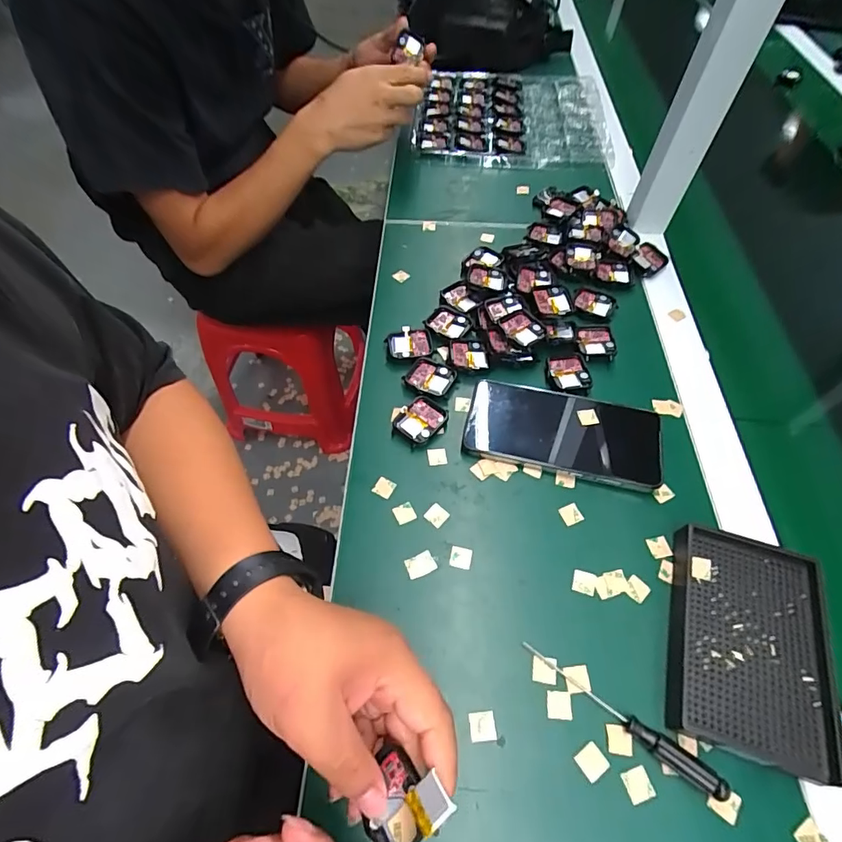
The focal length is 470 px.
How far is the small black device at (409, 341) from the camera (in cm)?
46.1
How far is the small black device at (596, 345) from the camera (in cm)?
46.2
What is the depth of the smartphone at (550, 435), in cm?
40.7
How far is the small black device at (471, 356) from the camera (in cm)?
45.3
